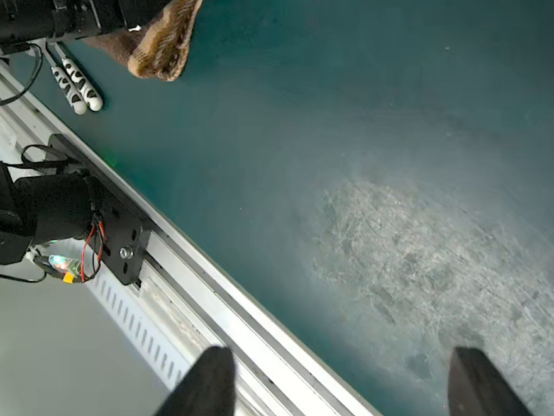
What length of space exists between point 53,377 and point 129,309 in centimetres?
18.0

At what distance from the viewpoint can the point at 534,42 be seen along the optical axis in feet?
0.671

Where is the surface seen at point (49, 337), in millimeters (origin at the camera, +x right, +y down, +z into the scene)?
(-266, 137, 564)

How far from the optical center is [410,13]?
244 mm

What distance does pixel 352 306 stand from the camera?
0.292 meters

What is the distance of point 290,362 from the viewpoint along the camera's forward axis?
335 mm

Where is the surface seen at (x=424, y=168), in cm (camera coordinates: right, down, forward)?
(9.1, -2.3, 25.0)

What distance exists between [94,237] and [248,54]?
24.6 centimetres

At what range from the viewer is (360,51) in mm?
267

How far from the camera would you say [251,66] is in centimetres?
32.6

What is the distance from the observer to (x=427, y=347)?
0.262 meters

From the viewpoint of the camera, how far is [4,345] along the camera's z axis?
64.3 centimetres

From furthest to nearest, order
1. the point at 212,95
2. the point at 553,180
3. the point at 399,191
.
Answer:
the point at 212,95, the point at 399,191, the point at 553,180

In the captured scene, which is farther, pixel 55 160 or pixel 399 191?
pixel 55 160

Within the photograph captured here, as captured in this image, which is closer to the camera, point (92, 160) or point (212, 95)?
point (212, 95)

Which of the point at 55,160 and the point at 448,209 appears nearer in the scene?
the point at 448,209

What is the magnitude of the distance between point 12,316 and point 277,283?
461 millimetres

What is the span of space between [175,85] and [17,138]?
314 mm

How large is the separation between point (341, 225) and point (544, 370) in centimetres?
13.6

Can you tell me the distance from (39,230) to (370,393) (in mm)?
322

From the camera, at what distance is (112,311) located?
47.7cm

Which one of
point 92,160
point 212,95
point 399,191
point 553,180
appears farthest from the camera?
point 92,160

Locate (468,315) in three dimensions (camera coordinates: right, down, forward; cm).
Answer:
(11.2, 5.6, 24.4)
